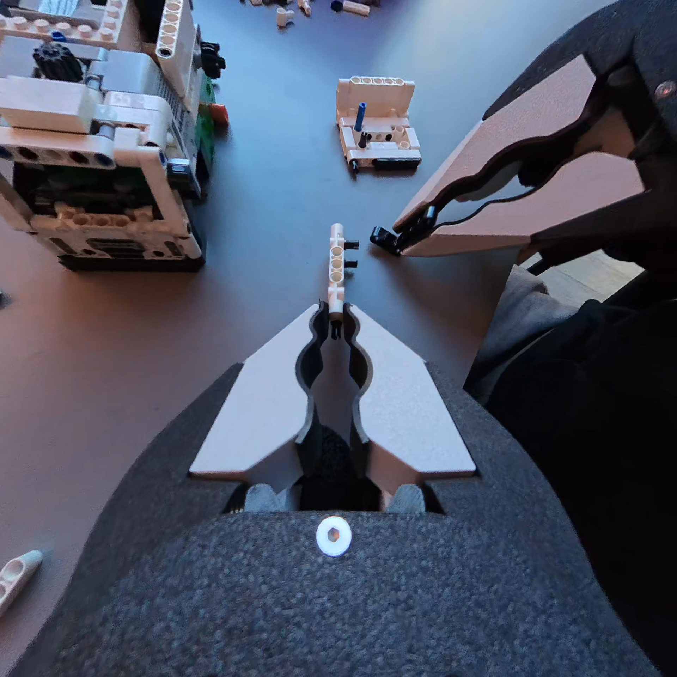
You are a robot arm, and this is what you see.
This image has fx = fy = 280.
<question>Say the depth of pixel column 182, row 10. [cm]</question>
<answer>13.6 centimeters.</answer>
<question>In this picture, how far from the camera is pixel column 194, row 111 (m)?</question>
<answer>0.151 meters.</answer>
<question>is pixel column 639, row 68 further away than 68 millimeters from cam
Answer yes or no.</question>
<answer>Yes.</answer>
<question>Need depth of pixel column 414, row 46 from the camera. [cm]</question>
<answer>25.8 centimeters.</answer>
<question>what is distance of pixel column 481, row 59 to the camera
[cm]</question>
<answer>26.6 centimeters.</answer>
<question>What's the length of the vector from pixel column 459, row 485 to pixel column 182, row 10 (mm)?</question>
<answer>226 millimeters.</answer>
